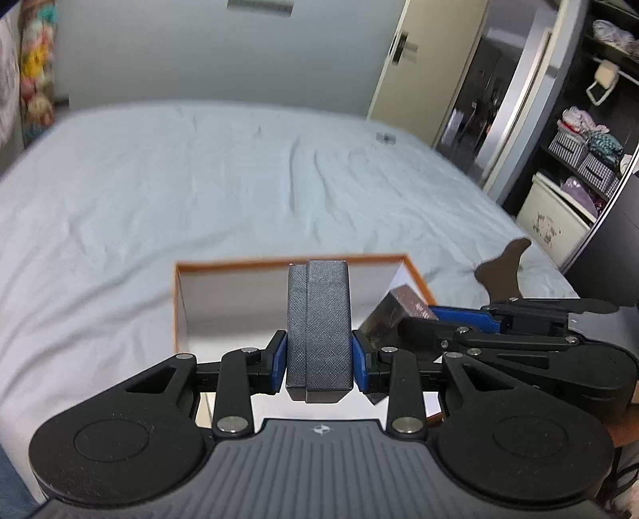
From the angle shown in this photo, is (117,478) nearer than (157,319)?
Yes

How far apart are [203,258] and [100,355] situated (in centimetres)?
20.1

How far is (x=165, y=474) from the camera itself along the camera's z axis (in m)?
0.04

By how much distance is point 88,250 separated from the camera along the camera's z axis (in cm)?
33.2

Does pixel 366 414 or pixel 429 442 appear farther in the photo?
pixel 366 414

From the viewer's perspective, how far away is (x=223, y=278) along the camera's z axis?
1.005 ft

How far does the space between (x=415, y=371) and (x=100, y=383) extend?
1.013 feet

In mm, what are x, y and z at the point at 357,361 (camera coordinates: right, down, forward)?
(12, 38, 114)

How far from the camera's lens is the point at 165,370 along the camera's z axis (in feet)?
0.26

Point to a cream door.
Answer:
(415, 64)

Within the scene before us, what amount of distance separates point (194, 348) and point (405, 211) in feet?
1.64

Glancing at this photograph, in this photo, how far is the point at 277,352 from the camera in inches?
4.43

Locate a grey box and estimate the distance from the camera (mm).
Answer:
(320,327), 131 mm

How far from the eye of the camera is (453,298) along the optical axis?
458 mm

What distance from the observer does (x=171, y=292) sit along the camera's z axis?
0.33 metres

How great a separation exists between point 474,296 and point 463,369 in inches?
17.46

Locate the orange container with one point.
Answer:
(182, 304)

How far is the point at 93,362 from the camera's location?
23.5 centimetres

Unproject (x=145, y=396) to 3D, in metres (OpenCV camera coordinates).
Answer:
(-0.047, 0.034, 0.062)

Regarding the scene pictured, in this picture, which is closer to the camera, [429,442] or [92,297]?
[429,442]
